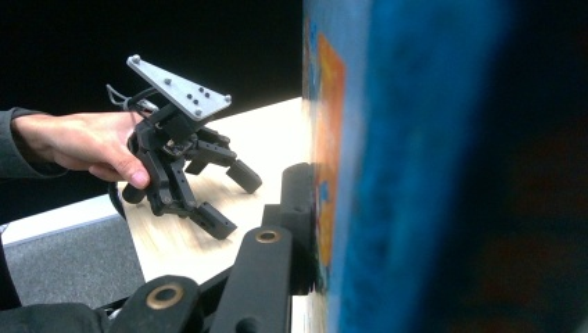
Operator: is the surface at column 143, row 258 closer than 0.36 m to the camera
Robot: yes
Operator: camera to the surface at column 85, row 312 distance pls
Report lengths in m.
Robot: 0.297 m
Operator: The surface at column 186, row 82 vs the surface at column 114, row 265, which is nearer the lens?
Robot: the surface at column 186, row 82
